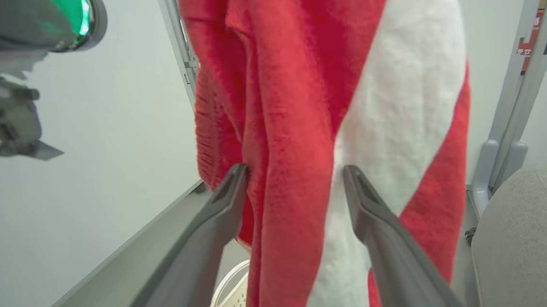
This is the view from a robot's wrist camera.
**Question:** Say the depth of the surface at <66, 101>. Give it in millimeters.
**Answer:** 545 mm from the camera.

**Question:** Say the depth of the pale partition at <97, 196>. Give it in millimeters.
**Answer:** 629 mm from the camera.

**Question:** Say the depth of the surface at <95, 171>. Give it in millimeters.
**Answer:** 618 mm from the camera.

**Question:** Say the depth of the surface at <114, 27>. Give it in millimeters.
**Answer:** 613 mm from the camera.

